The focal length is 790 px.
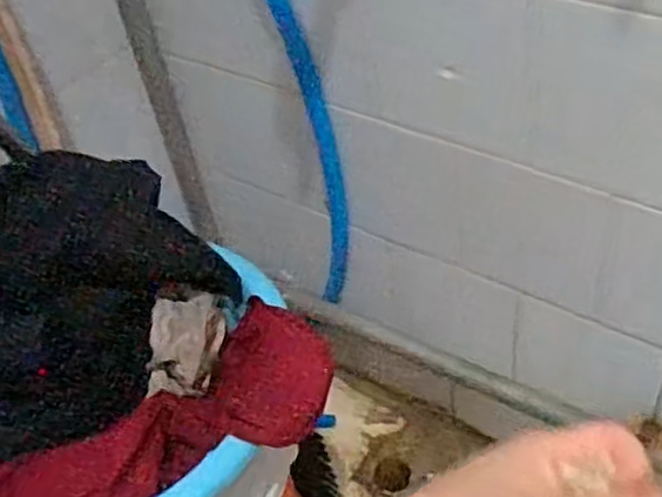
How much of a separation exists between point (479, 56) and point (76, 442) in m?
0.418

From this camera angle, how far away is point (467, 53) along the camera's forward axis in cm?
62.1

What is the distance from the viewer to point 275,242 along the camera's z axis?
3.050ft

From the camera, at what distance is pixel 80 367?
59.6cm

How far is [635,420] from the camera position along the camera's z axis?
2.396 ft

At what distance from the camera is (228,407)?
606mm

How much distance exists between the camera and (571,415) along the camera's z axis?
77.4 cm

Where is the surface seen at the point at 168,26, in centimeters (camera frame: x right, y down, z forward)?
(-16.2, -22.4, 82.4)

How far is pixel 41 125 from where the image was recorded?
30.00 inches

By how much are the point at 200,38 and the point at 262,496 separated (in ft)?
1.540

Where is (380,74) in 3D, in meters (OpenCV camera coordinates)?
(0.044, -0.147, 0.671)

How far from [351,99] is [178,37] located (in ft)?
0.759

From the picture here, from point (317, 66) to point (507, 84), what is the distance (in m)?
0.171

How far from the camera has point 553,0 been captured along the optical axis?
541mm

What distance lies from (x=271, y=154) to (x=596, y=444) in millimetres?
629

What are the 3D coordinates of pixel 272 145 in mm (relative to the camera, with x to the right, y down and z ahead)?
(-62, -113, 880)

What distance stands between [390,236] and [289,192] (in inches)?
5.96

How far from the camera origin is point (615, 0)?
0.506 meters
